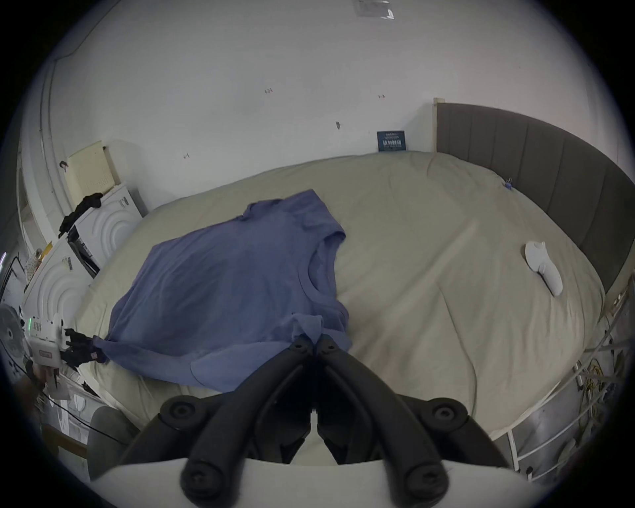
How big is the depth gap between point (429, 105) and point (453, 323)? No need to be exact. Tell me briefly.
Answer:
Around 22 in deeper.
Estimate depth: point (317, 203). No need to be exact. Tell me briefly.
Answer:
About 19 in.
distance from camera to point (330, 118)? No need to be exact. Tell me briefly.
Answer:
Close to 34 in.
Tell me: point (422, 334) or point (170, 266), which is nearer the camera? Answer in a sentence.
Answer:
That's point (422, 334).
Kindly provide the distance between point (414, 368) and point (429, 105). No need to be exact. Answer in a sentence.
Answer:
They're about 51 in apart.
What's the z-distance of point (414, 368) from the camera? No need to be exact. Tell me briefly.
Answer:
Looks like 7 in.
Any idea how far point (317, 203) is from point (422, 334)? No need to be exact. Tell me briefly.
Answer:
Just about 15 in.
